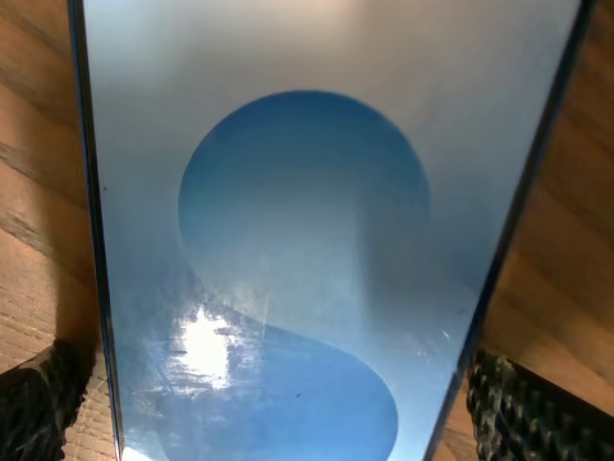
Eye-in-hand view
Where do I need to move, side to side and up and down, to be pointing at the phone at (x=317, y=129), in millimeters? Answer: Move the gripper 8 mm right and 56 mm up.
